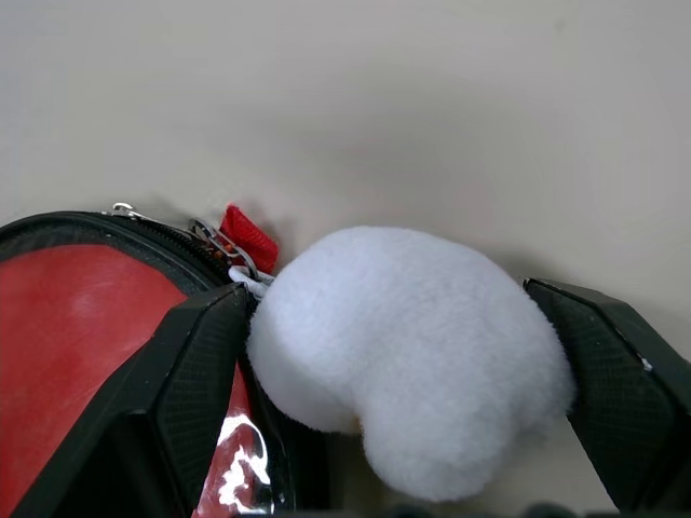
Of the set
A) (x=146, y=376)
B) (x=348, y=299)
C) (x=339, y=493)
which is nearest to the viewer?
(x=146, y=376)

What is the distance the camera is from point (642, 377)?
0.207ft

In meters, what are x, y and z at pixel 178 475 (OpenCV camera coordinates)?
(-0.025, 0.033, 0.065)

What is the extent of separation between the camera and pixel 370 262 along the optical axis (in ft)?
0.28

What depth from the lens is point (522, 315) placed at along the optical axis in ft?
0.25

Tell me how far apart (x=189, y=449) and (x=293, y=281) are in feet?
0.12

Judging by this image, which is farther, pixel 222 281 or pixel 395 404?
pixel 222 281

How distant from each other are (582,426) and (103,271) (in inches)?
4.71

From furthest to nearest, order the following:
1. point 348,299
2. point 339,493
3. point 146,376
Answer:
point 339,493
point 348,299
point 146,376

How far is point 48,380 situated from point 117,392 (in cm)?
7.4

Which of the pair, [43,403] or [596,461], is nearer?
[596,461]

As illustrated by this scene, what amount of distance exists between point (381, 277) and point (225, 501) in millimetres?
66

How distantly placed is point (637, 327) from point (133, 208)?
5.37 inches

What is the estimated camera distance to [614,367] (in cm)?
6.8

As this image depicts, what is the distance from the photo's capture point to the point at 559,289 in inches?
3.22

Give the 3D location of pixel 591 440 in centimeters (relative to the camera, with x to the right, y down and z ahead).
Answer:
(4.3, 3.1, 7.2)

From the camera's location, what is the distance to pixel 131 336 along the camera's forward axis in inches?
4.42

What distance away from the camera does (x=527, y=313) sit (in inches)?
3.01

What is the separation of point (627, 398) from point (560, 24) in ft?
0.33

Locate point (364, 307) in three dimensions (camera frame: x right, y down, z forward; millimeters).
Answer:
(5, 9, 82)

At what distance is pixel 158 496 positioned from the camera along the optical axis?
0.06 m

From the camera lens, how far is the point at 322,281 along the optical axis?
0.09 m

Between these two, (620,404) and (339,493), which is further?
(339,493)
